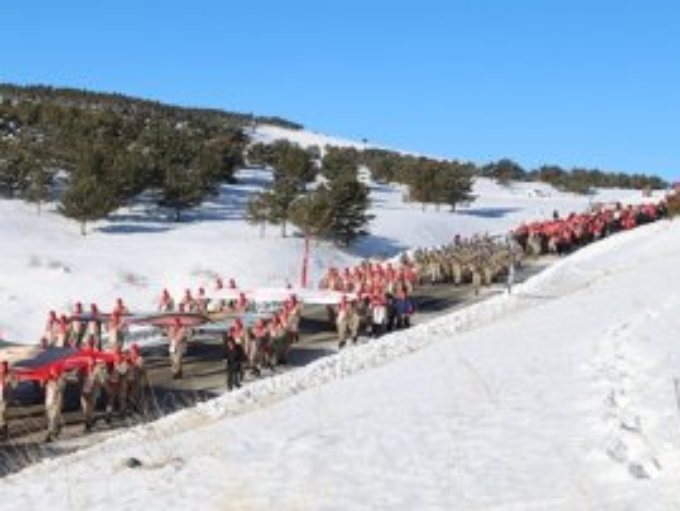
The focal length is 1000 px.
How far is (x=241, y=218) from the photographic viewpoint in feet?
198

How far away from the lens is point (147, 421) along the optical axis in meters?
20.3

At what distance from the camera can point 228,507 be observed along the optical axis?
27.5 ft

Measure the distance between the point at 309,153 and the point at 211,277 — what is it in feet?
82.4

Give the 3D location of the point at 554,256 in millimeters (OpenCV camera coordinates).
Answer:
(11295, 271, 56775)

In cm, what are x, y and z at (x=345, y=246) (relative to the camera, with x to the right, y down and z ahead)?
(11, -38, 5699)

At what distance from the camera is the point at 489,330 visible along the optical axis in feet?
82.5

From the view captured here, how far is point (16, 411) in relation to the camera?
22702 mm

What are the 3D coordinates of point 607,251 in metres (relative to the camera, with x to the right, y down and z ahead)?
(12.51, 0.02, 50.69)

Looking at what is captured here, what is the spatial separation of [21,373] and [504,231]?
53615mm

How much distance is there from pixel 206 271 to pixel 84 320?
55.2 ft

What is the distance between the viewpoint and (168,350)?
31.2m

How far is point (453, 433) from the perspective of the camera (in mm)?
10991

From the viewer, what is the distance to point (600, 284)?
34.6m

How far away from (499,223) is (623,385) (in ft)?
206

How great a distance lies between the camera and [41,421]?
2137cm

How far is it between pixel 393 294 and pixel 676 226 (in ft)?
83.5
